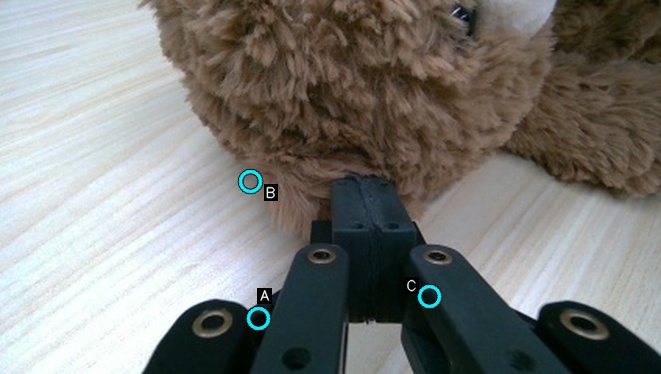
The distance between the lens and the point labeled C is 6.2 cm.
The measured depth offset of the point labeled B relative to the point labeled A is 8.8 cm.
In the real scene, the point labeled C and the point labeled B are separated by 10.7 cm, point to point.
